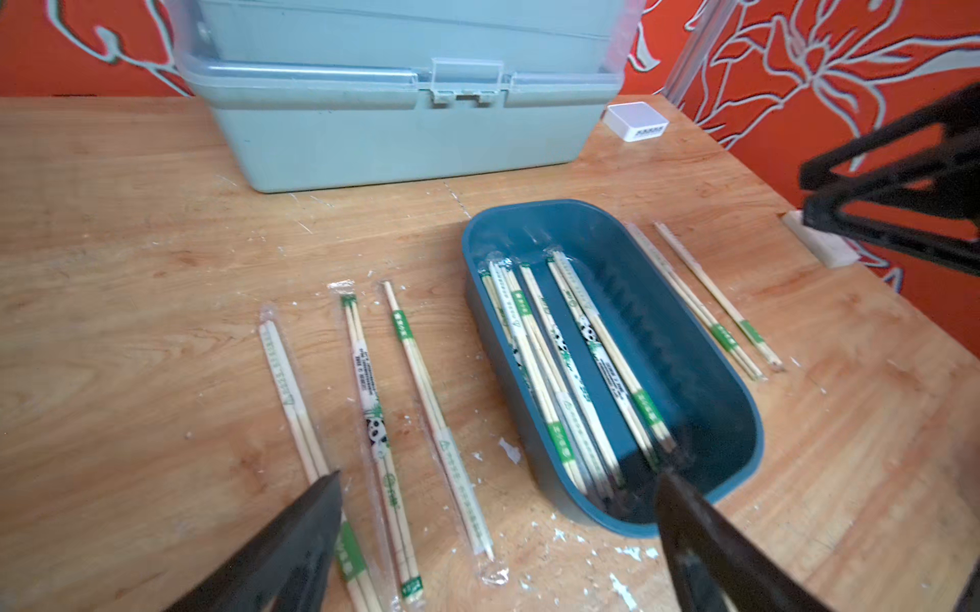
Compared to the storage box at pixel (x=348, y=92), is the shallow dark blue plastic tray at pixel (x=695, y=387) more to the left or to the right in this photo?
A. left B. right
B.
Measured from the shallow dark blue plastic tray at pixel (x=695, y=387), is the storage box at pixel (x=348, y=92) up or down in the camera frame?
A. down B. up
B.
